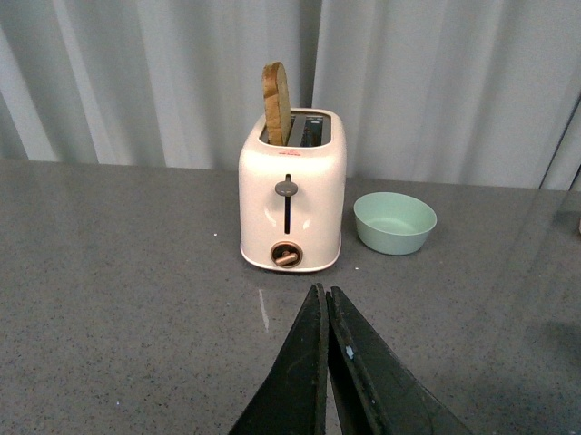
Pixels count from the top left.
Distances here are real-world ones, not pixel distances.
**Question:** dist point <294, 348> to point <378, 198>? Tell me briefly.
**Answer:** Straight-line distance, point <294, 348> to point <378, 198>: 53.0 centimetres.

**Question:** Could you figure out which of point <378, 198> and point <207, 343> is farther away? Answer in a sentence.
**Answer:** Checking point <378, 198> against point <207, 343>, the farther from the camera turns out to be point <378, 198>.

**Question:** farther from camera: point <294, 348> or point <324, 215>? Answer in a sentence.
**Answer:** For point <294, 348> versus point <324, 215>, the deeper object is point <324, 215>.

**Question:** distance camera point <556, 314>
Answer in a sentence.
**Answer:** The z-distance from the camera to point <556, 314> is 42.2 centimetres.

**Question:** Report the depth value at point <249, 191>. Answer in a sentence.
**Answer:** In this image, the depth of point <249, 191> is roughly 41.1 centimetres.

